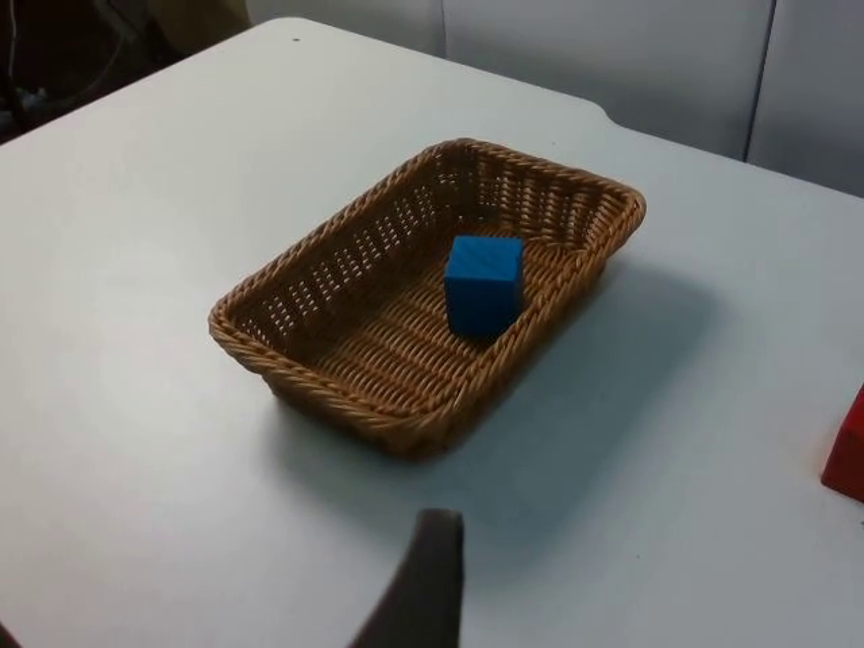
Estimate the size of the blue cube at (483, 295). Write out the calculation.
Physical size ≈ 7.5 cm
Opposite edges: (483, 236), (483, 340)
Apparent size = 340 - 236 = 104 px
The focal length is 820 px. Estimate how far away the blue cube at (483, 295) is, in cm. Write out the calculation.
Depth = focal length × physical size / apparent size = 820 × 7.5 / 104 = 59.1 cm
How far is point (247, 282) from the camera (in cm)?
57.3
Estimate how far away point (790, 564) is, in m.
0.46
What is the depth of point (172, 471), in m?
0.53
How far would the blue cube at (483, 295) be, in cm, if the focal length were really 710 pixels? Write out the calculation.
Depth = focal length × physical size / apparent size = 710 × 7.5 / 104 = 51.2 cm
